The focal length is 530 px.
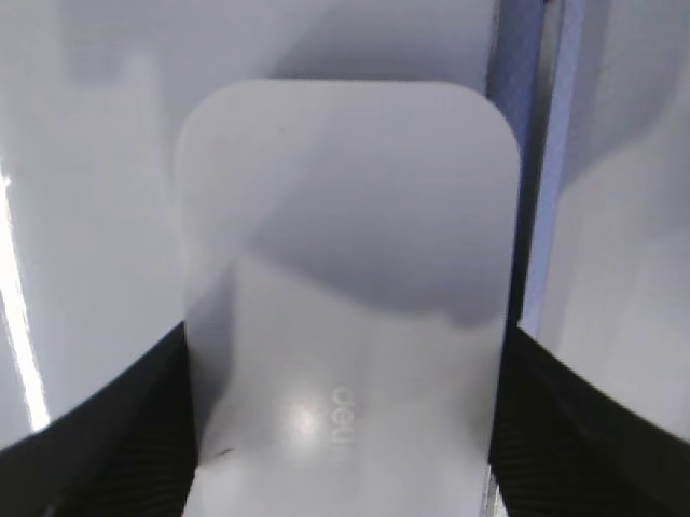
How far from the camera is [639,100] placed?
123 mm

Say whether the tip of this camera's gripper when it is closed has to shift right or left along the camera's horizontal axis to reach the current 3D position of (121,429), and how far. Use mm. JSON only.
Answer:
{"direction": "left", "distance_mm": 31}

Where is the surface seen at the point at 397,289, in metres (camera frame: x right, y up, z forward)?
(0.009, -0.009, 0.097)

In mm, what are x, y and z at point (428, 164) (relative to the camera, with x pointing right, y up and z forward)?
(14, 13, 91)

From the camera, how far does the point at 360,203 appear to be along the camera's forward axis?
3.66 inches

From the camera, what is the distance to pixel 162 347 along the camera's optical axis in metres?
0.101

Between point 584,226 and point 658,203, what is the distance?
1.8cm

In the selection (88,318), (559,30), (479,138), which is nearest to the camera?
(479,138)

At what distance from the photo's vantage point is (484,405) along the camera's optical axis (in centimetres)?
10.4

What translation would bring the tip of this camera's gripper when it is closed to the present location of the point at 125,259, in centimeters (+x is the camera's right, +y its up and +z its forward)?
(-5.4, 2.0, 1.0)

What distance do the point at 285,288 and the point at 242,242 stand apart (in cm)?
1.1

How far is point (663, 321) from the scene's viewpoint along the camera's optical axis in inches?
5.71

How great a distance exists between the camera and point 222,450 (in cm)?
10.7

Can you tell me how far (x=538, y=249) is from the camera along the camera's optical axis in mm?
136

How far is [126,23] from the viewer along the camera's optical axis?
11.2 centimetres

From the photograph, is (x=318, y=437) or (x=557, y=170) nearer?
(x=318, y=437)

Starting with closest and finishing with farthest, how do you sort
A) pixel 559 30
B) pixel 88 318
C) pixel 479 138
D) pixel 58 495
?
pixel 58 495
pixel 479 138
pixel 559 30
pixel 88 318

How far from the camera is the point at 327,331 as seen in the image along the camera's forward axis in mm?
99

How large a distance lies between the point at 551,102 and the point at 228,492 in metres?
0.110

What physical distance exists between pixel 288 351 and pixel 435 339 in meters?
0.028

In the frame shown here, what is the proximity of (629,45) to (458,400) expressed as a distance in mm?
86

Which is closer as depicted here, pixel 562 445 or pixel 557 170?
pixel 562 445

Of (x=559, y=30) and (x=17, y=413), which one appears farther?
(x=17, y=413)

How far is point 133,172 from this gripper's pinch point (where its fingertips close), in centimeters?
6.3

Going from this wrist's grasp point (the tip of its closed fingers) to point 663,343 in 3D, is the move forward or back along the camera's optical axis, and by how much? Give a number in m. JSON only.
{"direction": "forward", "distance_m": 0.026}

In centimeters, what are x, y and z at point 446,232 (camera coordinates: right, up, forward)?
(1.8, 0.1, 9.4)

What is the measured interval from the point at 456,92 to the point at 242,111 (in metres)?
0.036
